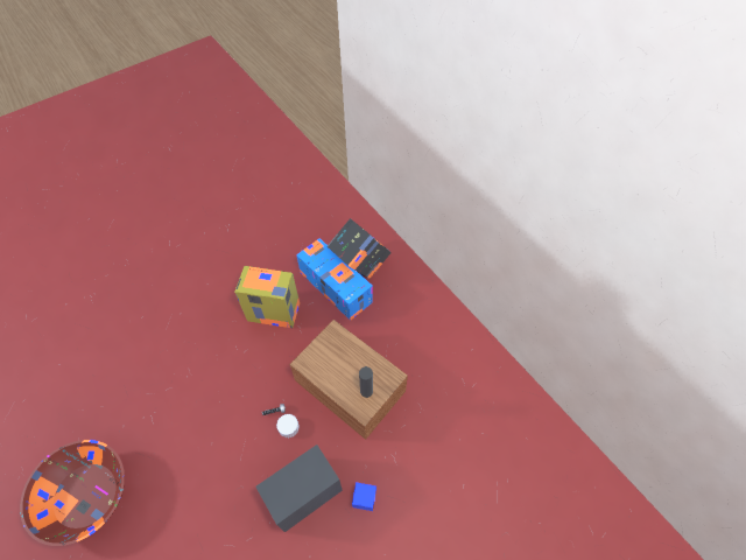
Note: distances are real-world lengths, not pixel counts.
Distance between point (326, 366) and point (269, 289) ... 12.0 cm
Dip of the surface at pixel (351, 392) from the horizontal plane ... 0°
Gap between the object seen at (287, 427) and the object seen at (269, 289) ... 12.3 cm
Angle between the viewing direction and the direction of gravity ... 33°
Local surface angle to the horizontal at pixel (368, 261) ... 90°
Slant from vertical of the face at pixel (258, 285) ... 90°
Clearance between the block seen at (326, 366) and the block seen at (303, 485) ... 4.9 cm
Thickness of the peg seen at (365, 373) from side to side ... 1.5 cm
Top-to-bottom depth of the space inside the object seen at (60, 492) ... 2.8 cm
